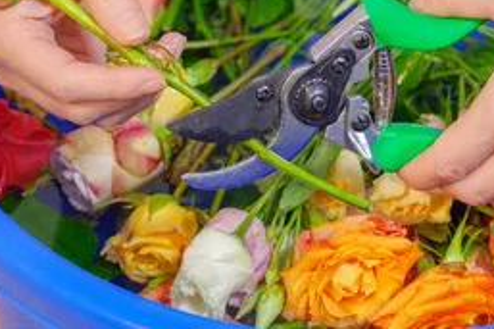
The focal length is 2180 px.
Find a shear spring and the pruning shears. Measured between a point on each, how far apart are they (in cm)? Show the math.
Shear spring: at (385, 87), depth ≈ 96.9 cm
Pruning shears: at (329, 91), depth ≈ 94.1 cm
Gap across the image ≈ 2.3 cm
Depth gap = 96.9 − 94.1 = 2.8 cm
Total distance = √(gap across the image² + depth gap²) = √(2.3² + 2.8²) = 3.6 cm
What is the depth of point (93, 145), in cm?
103.4
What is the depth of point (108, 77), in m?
0.90
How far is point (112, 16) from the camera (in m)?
0.92
